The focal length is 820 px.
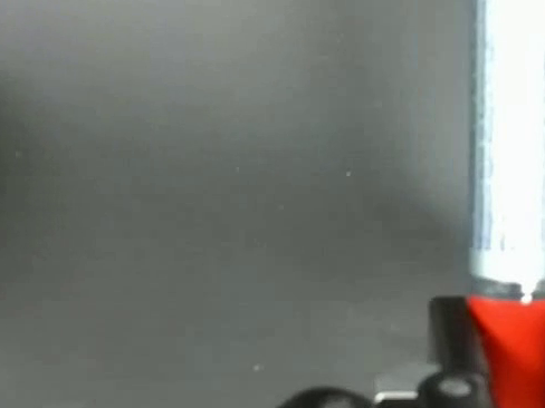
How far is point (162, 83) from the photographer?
0.26 metres

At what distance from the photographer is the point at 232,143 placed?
0.26 m

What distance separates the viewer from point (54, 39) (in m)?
0.26

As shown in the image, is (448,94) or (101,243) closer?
(448,94)

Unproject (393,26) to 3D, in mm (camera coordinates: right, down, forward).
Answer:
(36, -52, 241)

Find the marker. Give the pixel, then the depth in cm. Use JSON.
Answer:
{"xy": [516, 113], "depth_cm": 14.7}

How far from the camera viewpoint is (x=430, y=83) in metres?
0.24

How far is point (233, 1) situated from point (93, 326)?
11.4 centimetres

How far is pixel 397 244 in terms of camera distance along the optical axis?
254 mm

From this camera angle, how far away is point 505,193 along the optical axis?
0.15m

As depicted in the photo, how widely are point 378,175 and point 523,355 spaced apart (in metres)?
0.10

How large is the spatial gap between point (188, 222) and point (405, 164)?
0.07 m

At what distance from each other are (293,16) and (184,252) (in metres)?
0.08

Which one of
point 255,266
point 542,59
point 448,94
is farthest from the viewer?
point 255,266

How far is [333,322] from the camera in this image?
26.2 cm

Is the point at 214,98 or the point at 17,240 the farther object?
the point at 17,240

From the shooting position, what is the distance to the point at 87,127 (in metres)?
0.26

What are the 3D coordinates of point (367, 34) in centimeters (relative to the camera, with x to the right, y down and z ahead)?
(2.8, -5.0, 24.3)
